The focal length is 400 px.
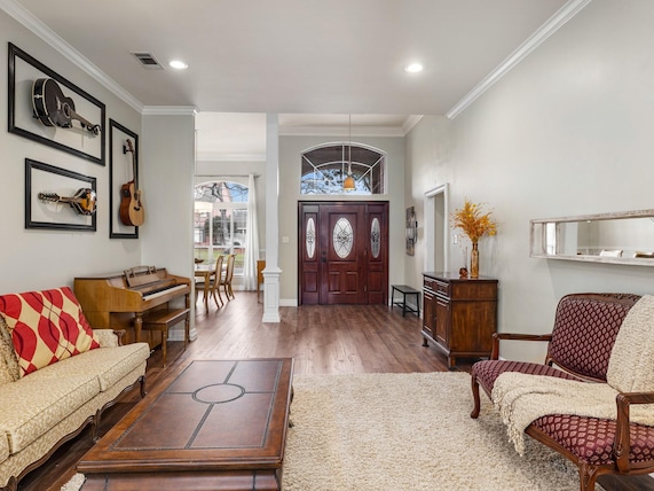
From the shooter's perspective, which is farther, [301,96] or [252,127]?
[252,127]

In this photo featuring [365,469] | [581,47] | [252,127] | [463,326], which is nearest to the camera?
[365,469]

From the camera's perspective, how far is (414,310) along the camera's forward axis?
275 inches

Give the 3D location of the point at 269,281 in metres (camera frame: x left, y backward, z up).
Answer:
(0.86, -6.04, -0.54)

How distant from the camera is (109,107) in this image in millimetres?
4073

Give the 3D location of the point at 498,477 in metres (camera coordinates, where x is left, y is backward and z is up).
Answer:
(-0.87, -2.06, -1.18)

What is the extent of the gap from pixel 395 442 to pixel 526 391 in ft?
2.68

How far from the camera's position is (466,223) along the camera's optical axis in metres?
4.04

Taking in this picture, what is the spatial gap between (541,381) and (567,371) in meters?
0.47

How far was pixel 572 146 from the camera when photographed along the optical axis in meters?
2.82

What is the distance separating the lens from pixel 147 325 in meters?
3.89

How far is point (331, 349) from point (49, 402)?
2956mm

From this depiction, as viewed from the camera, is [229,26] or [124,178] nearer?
[229,26]

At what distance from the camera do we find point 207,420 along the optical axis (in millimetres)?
1754

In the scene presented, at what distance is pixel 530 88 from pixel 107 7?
3.25 meters

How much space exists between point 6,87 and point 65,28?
2.24 ft

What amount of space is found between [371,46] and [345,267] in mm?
4949

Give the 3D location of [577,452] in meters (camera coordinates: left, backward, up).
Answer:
(-1.03, -1.66, -0.85)

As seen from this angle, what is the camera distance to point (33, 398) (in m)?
1.98

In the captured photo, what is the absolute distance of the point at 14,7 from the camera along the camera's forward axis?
267cm

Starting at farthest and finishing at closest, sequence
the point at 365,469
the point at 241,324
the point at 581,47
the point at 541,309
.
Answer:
the point at 241,324 > the point at 541,309 > the point at 581,47 > the point at 365,469

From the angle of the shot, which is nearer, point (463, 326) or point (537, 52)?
point (537, 52)

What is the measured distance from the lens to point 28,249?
2.90 meters
